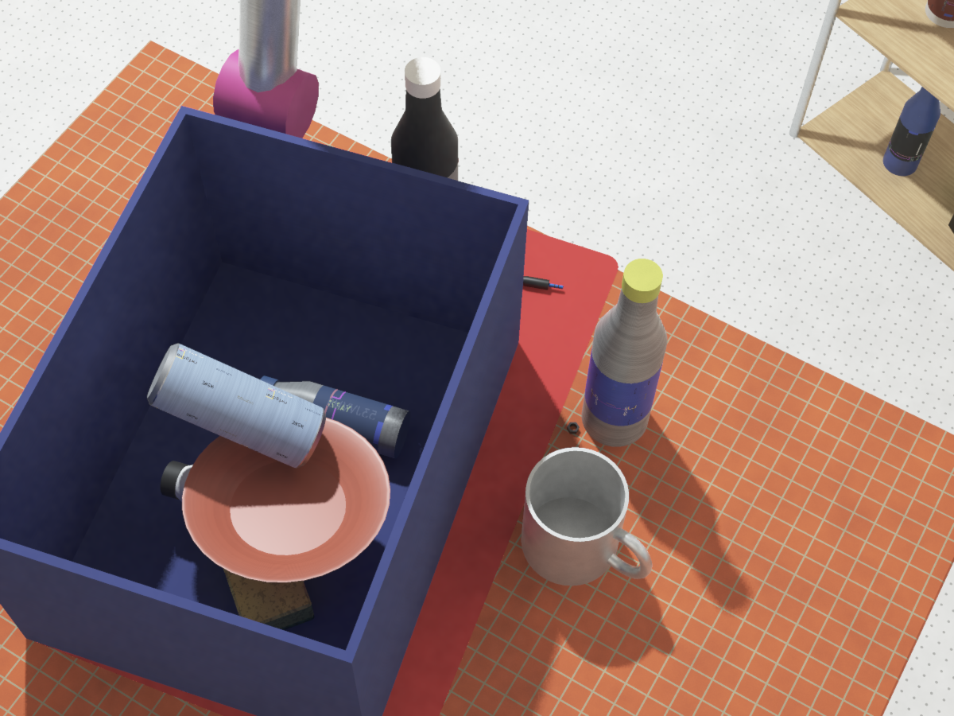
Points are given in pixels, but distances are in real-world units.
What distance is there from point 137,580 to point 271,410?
20.8 cm

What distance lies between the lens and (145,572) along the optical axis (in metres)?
1.234

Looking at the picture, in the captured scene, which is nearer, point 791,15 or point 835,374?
point 835,374

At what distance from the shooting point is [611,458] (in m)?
1.297

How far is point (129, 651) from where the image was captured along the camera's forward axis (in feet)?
3.725

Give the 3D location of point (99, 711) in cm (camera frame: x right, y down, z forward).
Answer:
(-30.3, 28.3, 117.7)

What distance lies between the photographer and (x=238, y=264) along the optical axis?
1.386 metres

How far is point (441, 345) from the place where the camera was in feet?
4.426

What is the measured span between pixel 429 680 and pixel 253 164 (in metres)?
0.453

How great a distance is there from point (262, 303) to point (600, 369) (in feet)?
1.142

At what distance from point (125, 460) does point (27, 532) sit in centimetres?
16.4

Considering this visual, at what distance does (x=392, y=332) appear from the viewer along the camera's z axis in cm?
135.6

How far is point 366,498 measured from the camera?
1170 mm

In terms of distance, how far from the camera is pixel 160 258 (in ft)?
4.072

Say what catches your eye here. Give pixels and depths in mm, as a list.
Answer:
- plug [539, 283]: 1377 mm
- plate [286, 506]: 1173 mm

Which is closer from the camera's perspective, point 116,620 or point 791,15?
point 116,620

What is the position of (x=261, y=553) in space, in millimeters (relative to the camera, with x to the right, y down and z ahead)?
(-168, 152, 1142)

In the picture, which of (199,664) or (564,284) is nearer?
(199,664)
